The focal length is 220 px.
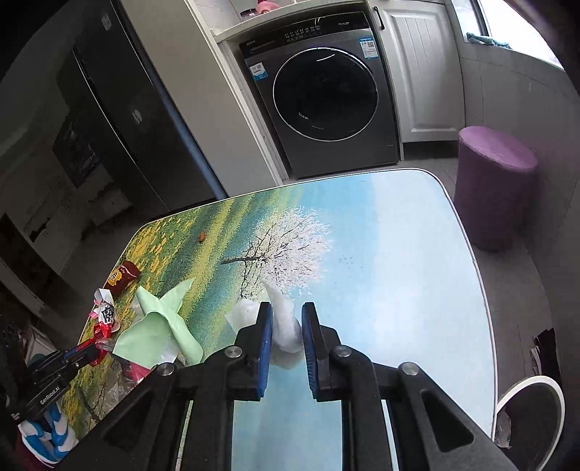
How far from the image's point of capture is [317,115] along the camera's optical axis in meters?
0.889

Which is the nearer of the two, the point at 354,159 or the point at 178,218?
the point at 178,218

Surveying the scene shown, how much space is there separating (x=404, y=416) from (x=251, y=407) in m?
0.122

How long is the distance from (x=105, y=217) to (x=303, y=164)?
9.336 feet

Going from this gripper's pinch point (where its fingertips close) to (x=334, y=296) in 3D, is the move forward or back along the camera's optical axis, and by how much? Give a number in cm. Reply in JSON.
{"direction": "forward", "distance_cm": 4.3}

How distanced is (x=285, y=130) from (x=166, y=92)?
0.679m

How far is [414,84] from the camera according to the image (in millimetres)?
684

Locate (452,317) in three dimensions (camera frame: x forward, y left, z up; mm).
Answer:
(121, -118, -47)

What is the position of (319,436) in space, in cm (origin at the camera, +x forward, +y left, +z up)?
(10.6, -2.1, -11.8)

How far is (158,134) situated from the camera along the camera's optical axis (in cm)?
100.3

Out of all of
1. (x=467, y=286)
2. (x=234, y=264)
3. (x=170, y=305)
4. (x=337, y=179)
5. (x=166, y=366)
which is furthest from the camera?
(x=337, y=179)

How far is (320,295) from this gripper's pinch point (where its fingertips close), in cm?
5.5

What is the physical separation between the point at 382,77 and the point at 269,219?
947 mm

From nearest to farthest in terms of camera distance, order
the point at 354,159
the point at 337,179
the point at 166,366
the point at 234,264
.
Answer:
the point at 166,366
the point at 234,264
the point at 337,179
the point at 354,159

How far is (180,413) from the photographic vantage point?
5.4cm

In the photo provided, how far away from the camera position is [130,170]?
1255 mm

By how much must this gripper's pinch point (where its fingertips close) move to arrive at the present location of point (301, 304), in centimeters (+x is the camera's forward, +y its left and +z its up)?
(4.9, -1.1, -0.6)

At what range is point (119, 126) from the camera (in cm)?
97.0

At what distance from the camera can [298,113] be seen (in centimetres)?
90.1

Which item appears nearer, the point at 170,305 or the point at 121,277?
the point at 170,305

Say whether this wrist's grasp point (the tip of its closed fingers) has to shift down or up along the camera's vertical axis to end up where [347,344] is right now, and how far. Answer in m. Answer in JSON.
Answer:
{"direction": "down", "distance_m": 0.028}

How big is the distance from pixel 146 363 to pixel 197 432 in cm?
15.5

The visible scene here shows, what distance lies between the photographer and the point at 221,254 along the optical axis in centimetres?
25.8

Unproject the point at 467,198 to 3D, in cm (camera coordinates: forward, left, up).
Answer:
(52.9, -58.7, 17.4)

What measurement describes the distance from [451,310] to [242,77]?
1.159 m

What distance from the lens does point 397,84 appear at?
711mm

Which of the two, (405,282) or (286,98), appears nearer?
(405,282)
